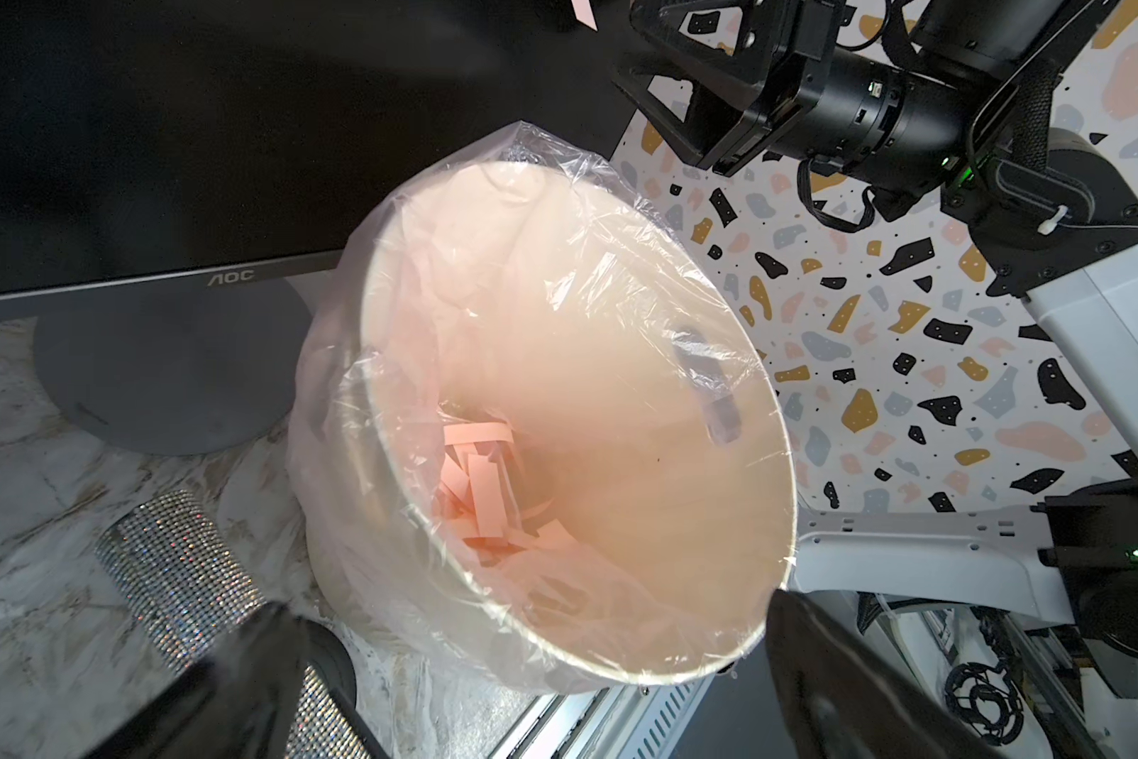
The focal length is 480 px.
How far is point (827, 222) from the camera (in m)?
0.64
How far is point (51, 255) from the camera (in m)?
0.20
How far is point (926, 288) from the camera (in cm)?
60.5
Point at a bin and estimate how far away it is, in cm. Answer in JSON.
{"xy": [776, 424], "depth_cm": 30.3}
